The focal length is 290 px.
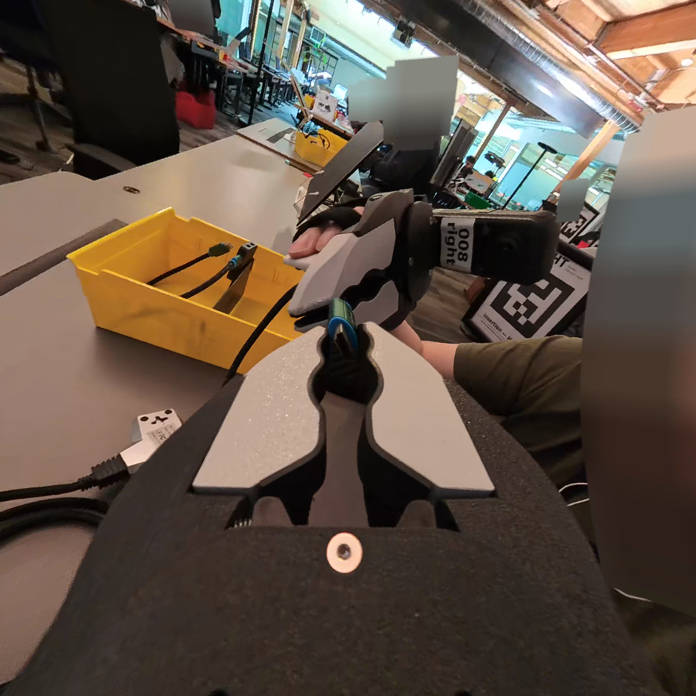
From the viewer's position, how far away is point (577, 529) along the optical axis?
0.057m

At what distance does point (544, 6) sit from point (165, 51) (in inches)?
197.12

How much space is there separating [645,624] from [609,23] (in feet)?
23.232

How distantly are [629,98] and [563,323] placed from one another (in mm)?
6287

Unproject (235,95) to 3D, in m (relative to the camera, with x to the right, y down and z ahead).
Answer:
(-1.855, -4.147, 4.796)

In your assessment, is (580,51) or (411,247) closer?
(411,247)

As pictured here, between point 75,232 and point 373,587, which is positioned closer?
point 373,587

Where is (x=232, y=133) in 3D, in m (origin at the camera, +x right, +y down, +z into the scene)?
(-1.665, -3.087, 4.197)

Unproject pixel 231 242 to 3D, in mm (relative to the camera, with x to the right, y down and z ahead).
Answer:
(-197, -178, 493)

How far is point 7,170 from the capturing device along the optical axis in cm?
161.0

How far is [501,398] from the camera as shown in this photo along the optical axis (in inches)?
16.60

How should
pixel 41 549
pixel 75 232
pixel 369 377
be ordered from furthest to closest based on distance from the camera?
1. pixel 75 232
2. pixel 41 549
3. pixel 369 377

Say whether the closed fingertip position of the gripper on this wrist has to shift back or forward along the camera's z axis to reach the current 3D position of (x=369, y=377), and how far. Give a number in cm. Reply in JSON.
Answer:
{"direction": "back", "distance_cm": 4.3}

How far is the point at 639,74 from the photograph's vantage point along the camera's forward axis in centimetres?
425.3

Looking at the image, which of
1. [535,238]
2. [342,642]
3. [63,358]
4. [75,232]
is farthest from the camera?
[75,232]

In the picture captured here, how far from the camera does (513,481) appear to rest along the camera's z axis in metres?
0.065

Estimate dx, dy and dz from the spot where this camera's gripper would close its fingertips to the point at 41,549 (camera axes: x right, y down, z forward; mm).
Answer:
(-232, 162, 79)

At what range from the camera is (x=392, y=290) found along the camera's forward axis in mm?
203

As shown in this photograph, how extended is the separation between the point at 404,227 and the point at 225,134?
5.068 m

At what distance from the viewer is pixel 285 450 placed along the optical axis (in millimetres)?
71

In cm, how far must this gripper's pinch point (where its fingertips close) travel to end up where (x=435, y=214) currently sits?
14.9

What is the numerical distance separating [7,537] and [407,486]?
0.328 metres

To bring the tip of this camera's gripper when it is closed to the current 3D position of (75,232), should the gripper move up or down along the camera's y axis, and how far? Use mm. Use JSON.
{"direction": "up", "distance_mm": 185}

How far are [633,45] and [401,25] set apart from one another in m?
3.377

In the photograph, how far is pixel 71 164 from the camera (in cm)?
191.6

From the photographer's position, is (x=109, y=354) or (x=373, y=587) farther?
(x=109, y=354)

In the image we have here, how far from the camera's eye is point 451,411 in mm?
83
